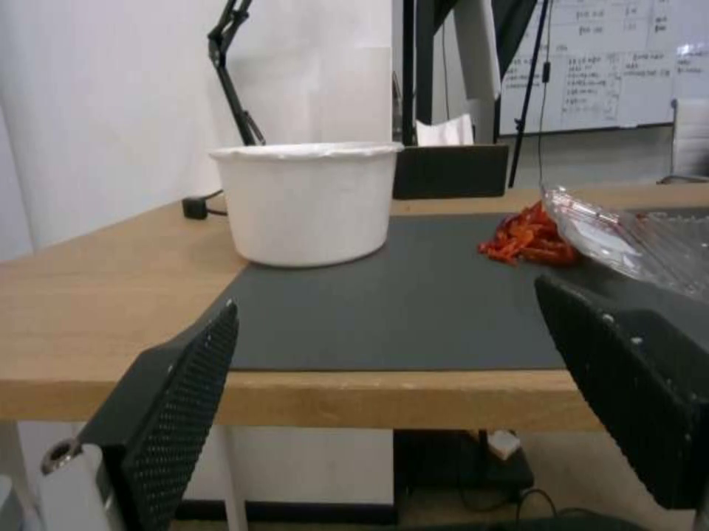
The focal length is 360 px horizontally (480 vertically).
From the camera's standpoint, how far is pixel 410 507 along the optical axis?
116.8 cm

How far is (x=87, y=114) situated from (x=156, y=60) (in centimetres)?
21.1

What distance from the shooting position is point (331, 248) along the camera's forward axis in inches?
16.08

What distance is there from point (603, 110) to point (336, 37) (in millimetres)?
2381

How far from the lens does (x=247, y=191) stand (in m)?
0.387

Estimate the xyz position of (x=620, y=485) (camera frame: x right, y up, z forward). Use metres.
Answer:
(0.917, -0.560, 1.217)

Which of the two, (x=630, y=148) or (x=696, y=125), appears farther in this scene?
(x=630, y=148)

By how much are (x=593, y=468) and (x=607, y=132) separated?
2009 mm

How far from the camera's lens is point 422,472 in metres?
1.232

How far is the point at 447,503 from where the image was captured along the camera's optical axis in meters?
1.175

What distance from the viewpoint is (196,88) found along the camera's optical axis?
825mm

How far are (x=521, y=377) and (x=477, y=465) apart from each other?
43.74 inches

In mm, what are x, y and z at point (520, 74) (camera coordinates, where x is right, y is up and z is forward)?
(1112, 971, 2372)

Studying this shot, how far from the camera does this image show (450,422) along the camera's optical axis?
0.271 m

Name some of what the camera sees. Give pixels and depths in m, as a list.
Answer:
- bowl (311, 203): 0.377 m

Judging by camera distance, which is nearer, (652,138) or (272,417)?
(272,417)

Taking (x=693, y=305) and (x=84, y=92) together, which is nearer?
(x=693, y=305)

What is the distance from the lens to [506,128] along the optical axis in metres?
2.475
